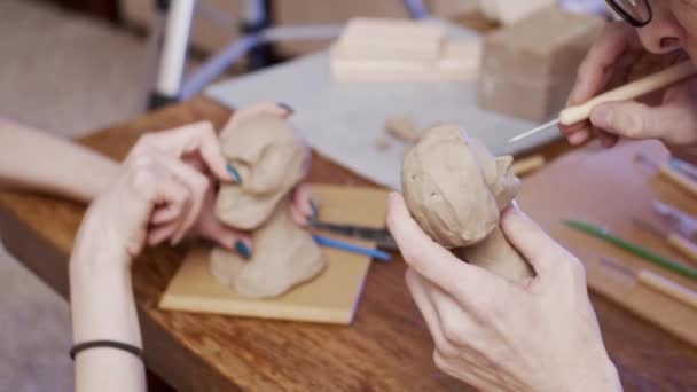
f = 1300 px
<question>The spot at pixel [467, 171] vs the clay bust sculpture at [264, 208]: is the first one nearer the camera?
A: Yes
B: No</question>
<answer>A</answer>
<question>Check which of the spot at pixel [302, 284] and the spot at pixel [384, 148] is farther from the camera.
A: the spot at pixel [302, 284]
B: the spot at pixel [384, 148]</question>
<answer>B</answer>
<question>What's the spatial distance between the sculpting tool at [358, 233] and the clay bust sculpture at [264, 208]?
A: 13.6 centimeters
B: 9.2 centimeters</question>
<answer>B</answer>
